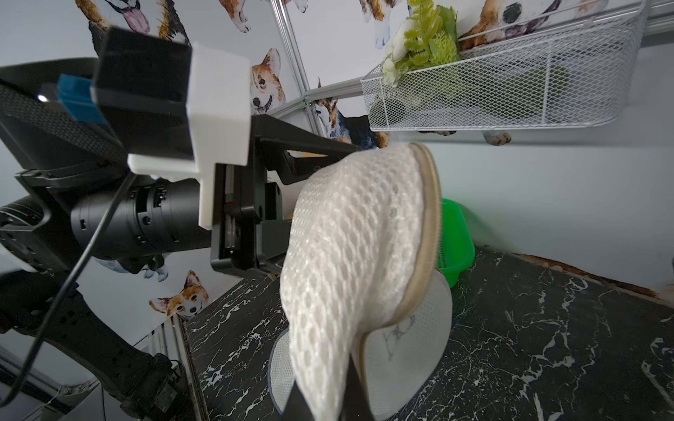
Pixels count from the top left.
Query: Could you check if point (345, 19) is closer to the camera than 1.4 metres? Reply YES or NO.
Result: YES
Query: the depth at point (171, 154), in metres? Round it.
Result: about 0.10 metres
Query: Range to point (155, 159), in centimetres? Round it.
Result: about 10 centimetres
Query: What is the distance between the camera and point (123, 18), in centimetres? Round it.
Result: about 57 centimetres
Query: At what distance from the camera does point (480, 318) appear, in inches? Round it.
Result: about 19 inches
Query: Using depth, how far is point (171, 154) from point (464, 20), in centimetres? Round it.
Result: about 57 centimetres
